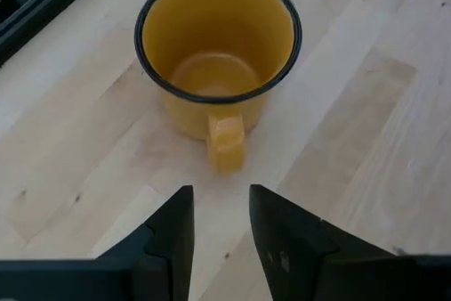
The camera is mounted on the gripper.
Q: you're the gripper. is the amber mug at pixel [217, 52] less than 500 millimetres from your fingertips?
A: yes
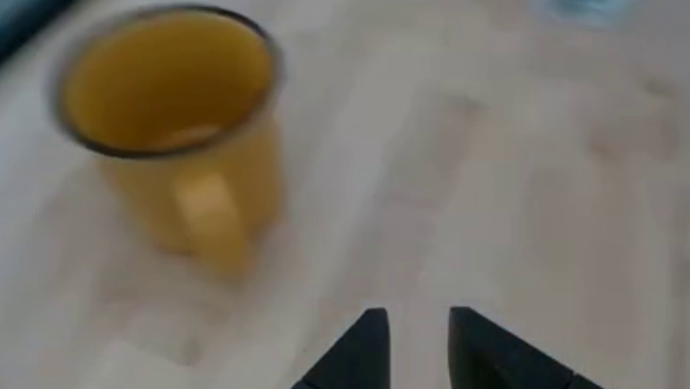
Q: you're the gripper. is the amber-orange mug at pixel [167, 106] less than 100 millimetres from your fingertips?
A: no
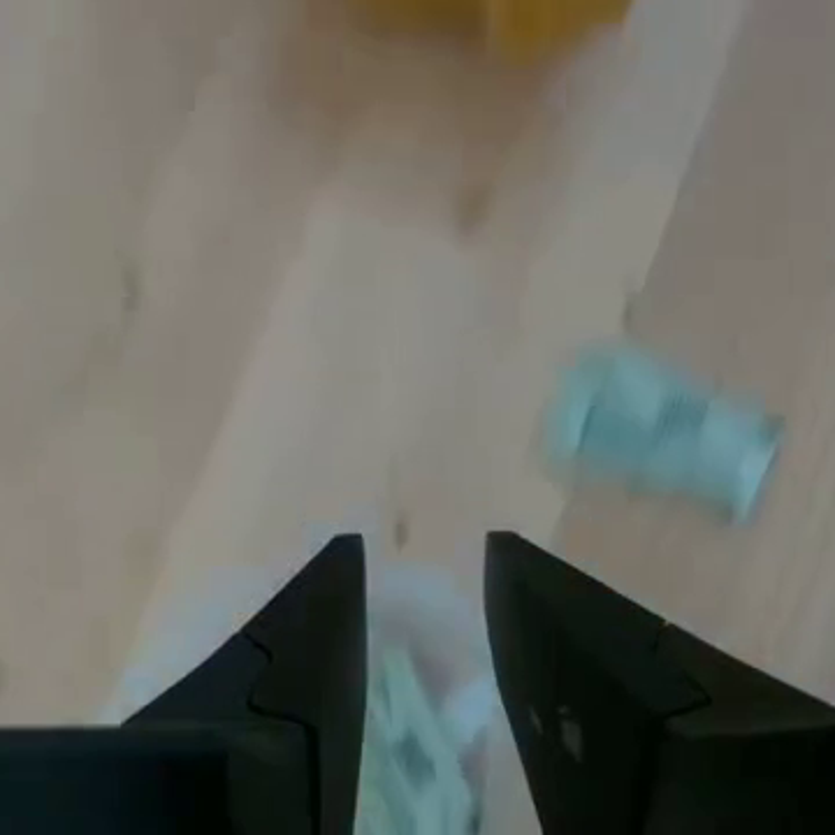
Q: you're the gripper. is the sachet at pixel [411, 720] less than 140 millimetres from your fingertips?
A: yes
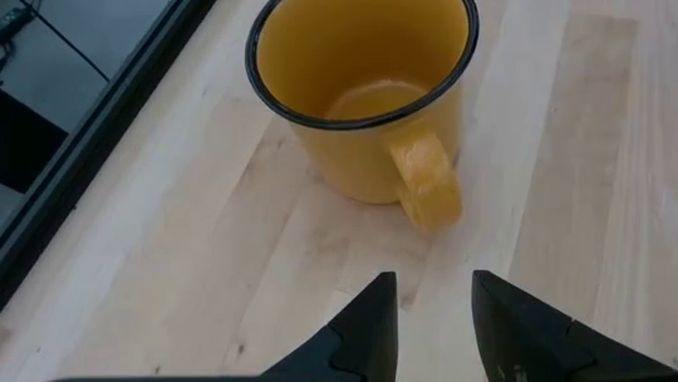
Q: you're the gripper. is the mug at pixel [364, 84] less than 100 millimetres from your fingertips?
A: no
